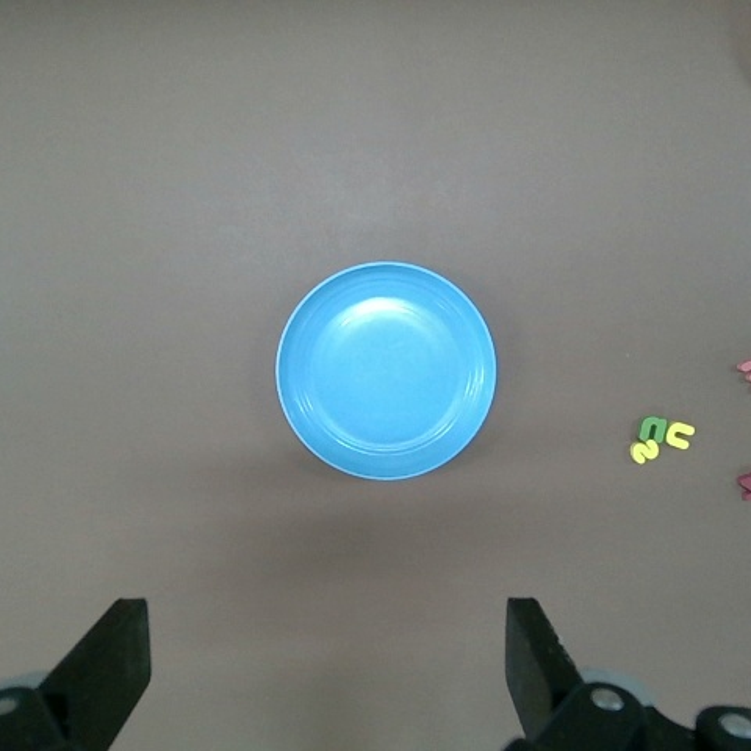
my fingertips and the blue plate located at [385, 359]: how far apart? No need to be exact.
The distance from the fingertips to the blue plate is 0.41 meters.
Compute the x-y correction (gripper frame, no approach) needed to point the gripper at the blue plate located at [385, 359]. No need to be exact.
To line the gripper up with the blue plate located at [385, 359] in its own frame, it should move 0.03 meters right and 0.05 meters up.
